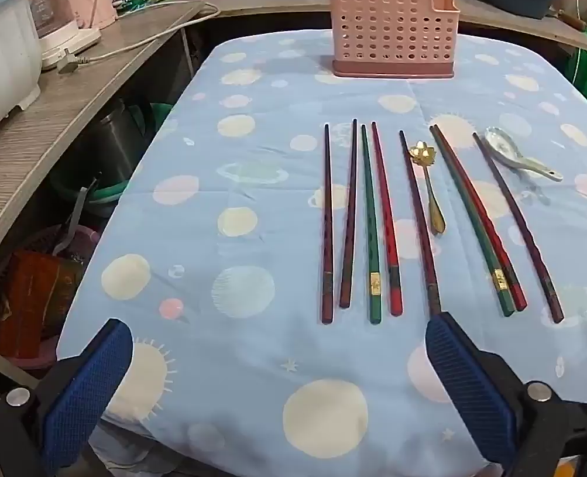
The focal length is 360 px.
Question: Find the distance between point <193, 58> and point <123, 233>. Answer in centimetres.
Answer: Somewhere around 65.6 centimetres.

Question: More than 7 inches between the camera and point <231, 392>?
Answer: Yes.

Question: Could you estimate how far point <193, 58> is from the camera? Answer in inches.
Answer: Roughly 31.2 inches from the viewpoint.

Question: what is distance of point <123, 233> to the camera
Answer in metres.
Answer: Roughly 0.316 metres from the viewpoint.

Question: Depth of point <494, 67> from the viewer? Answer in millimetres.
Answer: 495 millimetres from the camera.

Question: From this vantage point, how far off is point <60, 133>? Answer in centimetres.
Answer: 32.4 centimetres, roughly.

